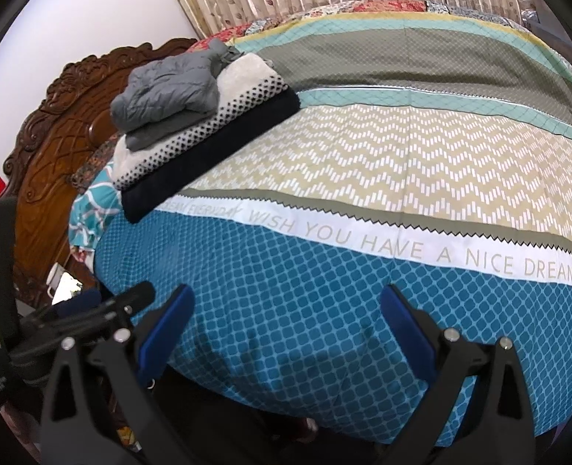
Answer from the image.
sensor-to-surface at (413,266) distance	182 mm
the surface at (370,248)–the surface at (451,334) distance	149 mm
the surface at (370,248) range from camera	211 mm
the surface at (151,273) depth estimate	311 mm
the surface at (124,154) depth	387 mm
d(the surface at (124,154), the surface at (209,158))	209 mm
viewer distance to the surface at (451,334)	65 mm
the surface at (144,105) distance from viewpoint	307 mm
